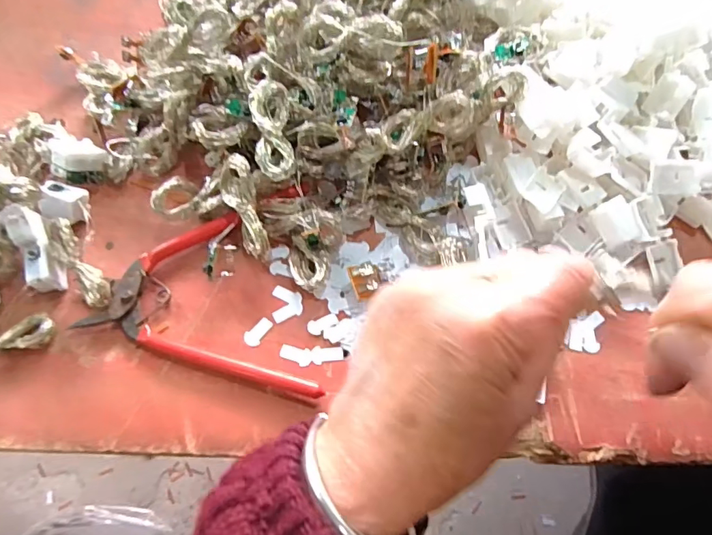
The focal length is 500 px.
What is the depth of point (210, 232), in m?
0.272
